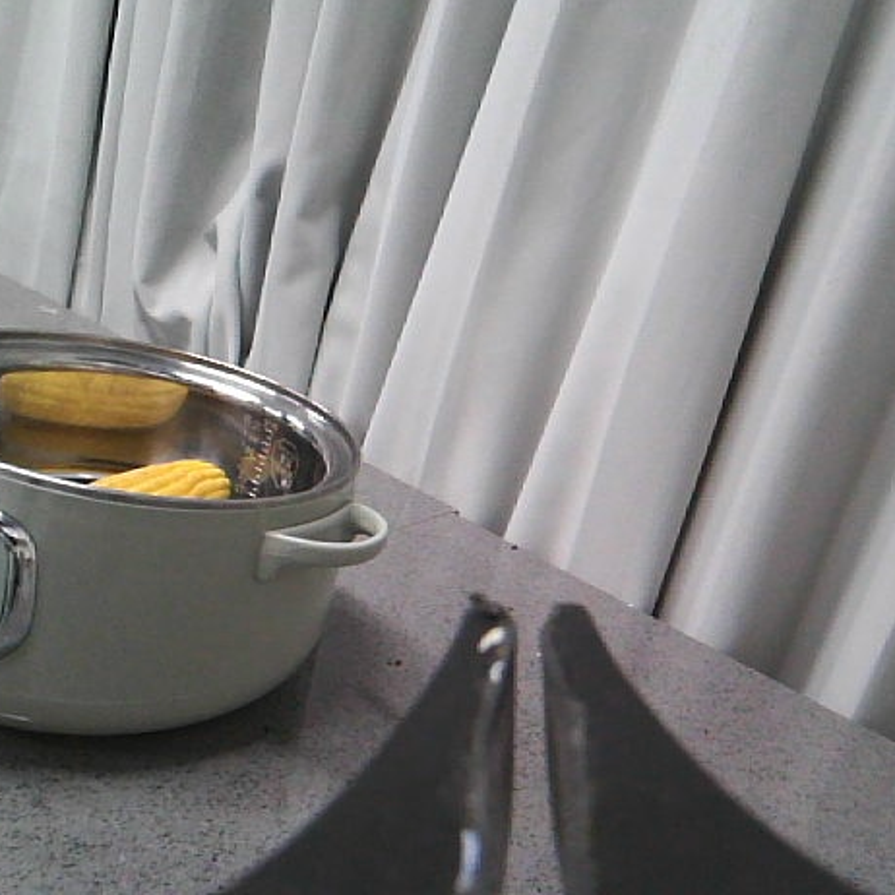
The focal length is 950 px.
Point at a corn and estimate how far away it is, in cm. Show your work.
Location: (173, 479)
Opposite edges: (97, 479), (229, 479)
Size in pixels = 229 - 97 = 132 px
Real size ≈ 8.1 cm
Distance = focal length * real size / size in pixels = 950 * 8.1 / 132 = 58.3 cm
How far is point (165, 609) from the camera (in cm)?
42.6
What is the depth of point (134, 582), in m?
0.41
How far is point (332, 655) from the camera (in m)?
0.59
